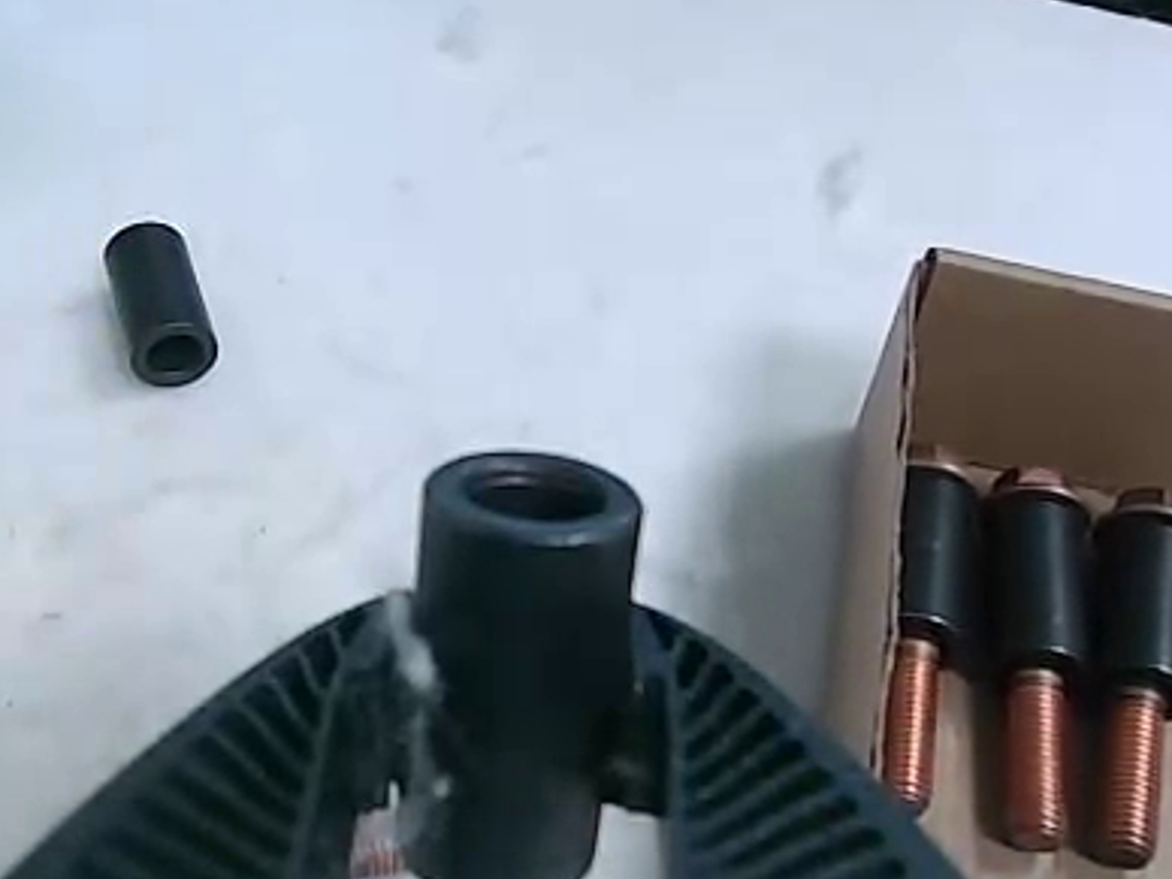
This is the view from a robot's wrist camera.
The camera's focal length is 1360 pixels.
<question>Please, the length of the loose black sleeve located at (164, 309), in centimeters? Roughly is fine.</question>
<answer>My estimate is 4 cm.</answer>
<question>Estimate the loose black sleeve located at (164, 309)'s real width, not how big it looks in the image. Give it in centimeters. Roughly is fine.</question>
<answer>I'd say 2 cm.</answer>
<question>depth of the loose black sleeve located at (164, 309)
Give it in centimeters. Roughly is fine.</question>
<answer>It's 27 cm away.</answer>
